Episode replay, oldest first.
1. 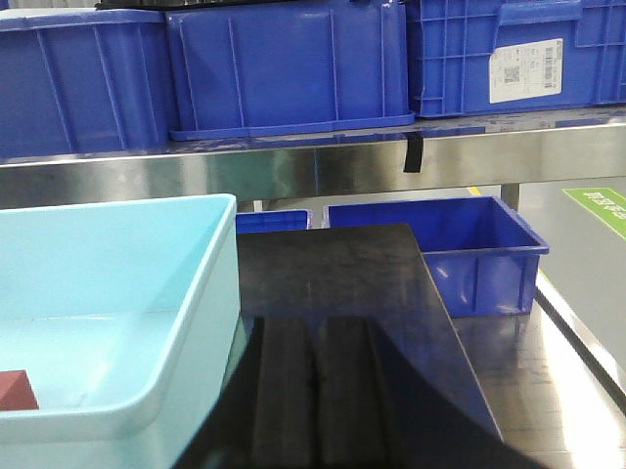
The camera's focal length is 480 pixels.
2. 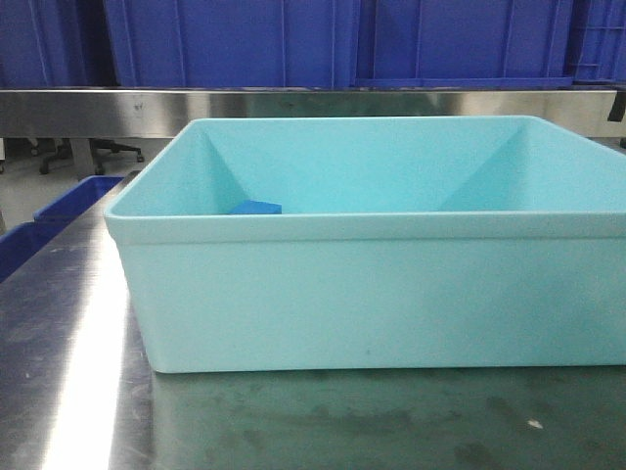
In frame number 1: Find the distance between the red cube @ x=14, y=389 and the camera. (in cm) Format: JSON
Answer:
{"estimate_cm": 28.1}
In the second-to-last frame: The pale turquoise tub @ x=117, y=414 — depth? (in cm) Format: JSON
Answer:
{"estimate_cm": 18.3}
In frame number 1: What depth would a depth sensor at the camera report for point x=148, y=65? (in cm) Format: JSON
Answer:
{"estimate_cm": 62.2}
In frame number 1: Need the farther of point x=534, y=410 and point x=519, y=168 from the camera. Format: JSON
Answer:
{"estimate": "point x=534, y=410"}
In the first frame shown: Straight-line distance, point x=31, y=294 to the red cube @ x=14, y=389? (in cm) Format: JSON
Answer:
{"estimate_cm": 15.8}
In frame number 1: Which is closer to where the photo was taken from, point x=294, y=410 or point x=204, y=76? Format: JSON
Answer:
{"estimate": "point x=294, y=410"}
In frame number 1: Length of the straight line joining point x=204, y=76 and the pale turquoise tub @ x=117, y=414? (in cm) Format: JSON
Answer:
{"estimate_cm": 58.4}
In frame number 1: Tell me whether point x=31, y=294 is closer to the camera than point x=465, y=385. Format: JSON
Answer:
{"estimate": false}
